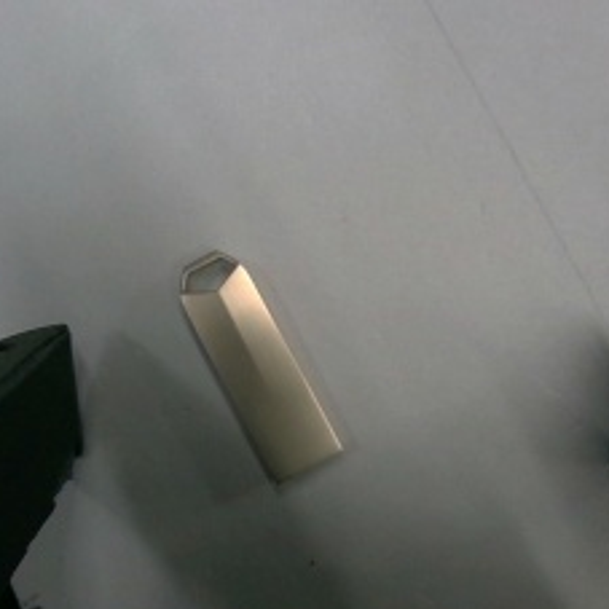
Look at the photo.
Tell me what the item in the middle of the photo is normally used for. Storing and transferring digital files
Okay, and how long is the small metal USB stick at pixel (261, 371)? 39 mm.
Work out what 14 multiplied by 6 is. 84
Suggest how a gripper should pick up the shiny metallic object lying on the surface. Grip it gently across its narrow sides.
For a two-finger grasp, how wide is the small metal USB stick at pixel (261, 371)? 13 mm.
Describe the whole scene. A flat, gold-toned metal USB stick with an angular loop at one end lies on a plain pale grey surface. Dark shapes, likely parts of the gripper, show at the left and right edges. A thin line crosses the surface at the upper right, and soft shadows fall across the lower part.
